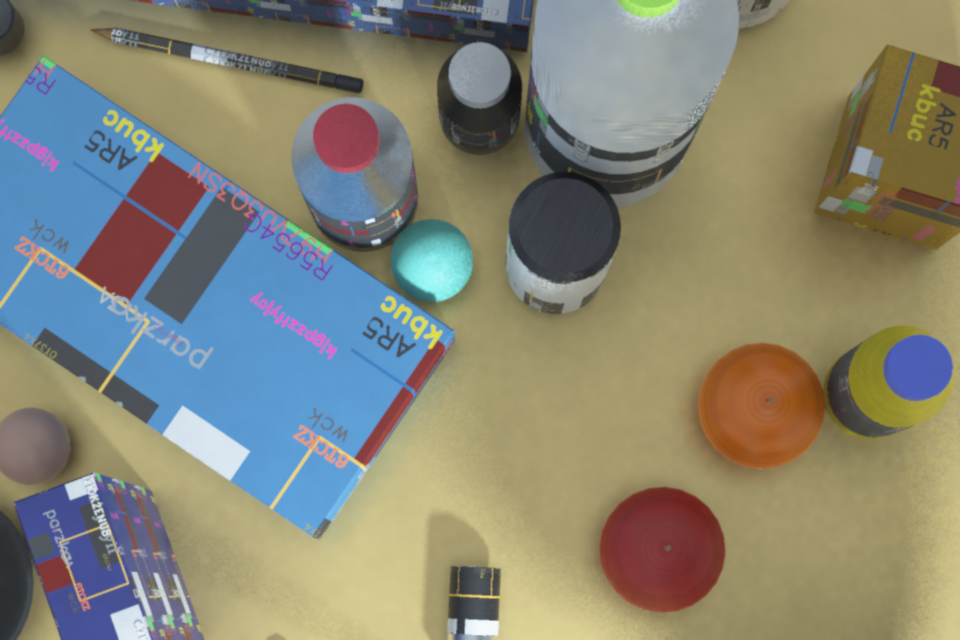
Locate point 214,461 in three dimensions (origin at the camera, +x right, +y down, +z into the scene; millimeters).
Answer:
(-133, 71, 1176)

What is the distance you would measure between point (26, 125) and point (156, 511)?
8.21 inches

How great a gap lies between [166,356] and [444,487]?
16.1 centimetres

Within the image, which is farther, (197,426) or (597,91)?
(197,426)

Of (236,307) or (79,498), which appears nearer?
(79,498)

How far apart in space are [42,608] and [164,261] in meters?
0.193

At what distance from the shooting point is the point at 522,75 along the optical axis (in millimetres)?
1248

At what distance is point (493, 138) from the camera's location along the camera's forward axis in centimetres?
120.4

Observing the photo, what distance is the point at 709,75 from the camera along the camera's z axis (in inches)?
39.52

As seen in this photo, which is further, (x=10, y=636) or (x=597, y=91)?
(x=10, y=636)

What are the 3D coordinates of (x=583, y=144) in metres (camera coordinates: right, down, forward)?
(0.048, -0.082, 1.090)

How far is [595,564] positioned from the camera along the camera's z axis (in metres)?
1.218

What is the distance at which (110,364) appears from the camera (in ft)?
3.878

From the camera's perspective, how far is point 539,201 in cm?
110.4

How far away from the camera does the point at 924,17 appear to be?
1.252 m

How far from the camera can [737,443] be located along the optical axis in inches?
46.31

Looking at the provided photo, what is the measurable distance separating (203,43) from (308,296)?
0.161m
